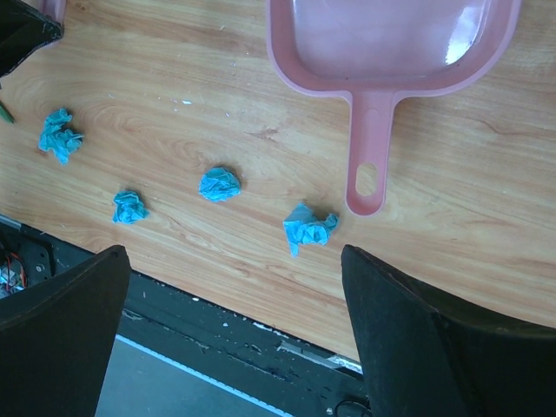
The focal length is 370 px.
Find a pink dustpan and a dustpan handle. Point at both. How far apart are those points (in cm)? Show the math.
Pink dustpan: at (375, 52), depth ≈ 24.9 cm
Dustpan handle: at (373, 104), depth ≈ 23.5 cm
Gap across the image ≈ 4.0 cm
Depth gap = 24.9 - 23.5 = 1.4 cm
Distance = √(gap across the image² + depth gap²) = √(4.0² + 1.4²) = 4.2 cm
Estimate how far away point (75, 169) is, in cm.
40.3
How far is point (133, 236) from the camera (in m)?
0.416
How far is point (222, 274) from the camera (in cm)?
39.0
